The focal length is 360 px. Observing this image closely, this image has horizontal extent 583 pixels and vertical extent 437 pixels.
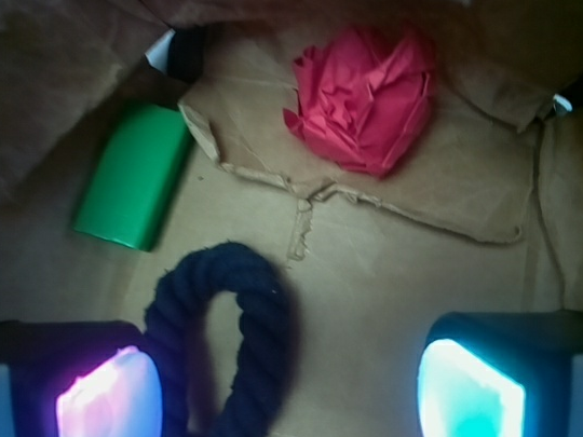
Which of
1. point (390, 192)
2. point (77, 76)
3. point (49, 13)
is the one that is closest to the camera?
point (49, 13)

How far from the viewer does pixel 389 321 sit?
13.1 centimetres

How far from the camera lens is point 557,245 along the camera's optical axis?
126 millimetres

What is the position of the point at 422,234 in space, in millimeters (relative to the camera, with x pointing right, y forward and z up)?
(50, 137, -6)

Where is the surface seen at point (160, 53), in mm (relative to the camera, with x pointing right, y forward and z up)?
(-59, 156, 74)

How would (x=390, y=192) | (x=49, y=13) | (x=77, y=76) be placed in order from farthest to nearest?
(x=390, y=192) → (x=77, y=76) → (x=49, y=13)

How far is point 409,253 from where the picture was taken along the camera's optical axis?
5.36 inches

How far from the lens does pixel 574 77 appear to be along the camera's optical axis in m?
0.107

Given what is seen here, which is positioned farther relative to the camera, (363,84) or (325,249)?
(325,249)

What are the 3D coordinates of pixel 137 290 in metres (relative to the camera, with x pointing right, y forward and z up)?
(-0.065, 0.147, -0.030)

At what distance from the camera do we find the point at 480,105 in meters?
0.142

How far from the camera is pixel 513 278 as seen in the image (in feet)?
0.423

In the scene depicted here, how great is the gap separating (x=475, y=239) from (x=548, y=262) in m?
0.029

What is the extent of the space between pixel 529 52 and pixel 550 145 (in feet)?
0.121

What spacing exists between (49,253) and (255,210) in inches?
3.40

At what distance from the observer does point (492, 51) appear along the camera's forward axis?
12.3cm

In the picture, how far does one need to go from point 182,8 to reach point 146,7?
14 millimetres

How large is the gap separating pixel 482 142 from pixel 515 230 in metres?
0.037

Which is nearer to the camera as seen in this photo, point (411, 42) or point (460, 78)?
point (411, 42)

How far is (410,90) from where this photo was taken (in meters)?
0.108

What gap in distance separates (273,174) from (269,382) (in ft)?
0.247

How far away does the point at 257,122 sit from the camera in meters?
0.155
